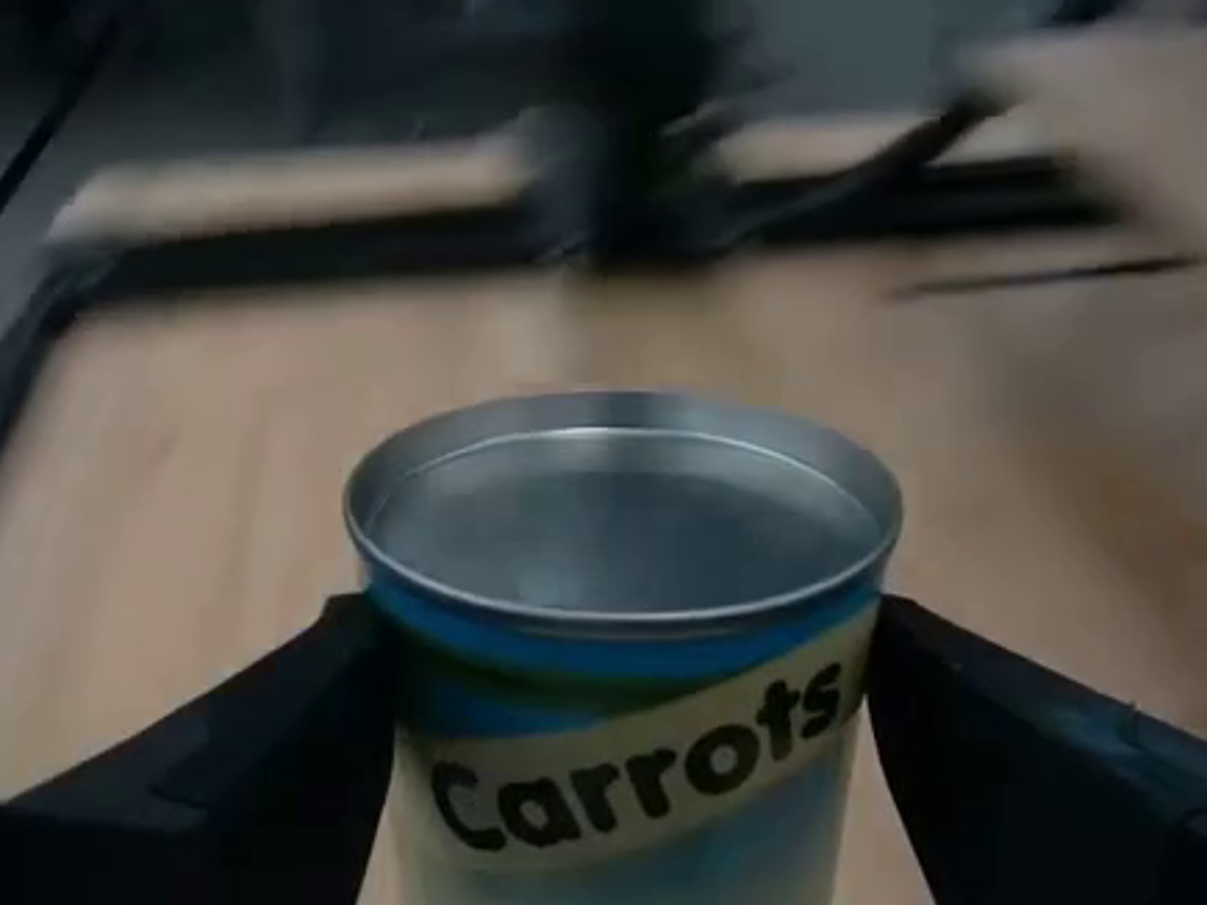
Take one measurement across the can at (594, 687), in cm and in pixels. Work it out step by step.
True size ≈ 5.1 cm
Edge pixels: (400, 687), (861, 687)
Apparent size = 861 − 400 = 461 px
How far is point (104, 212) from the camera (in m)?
0.636
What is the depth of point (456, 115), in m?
2.792
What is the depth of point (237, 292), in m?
0.562
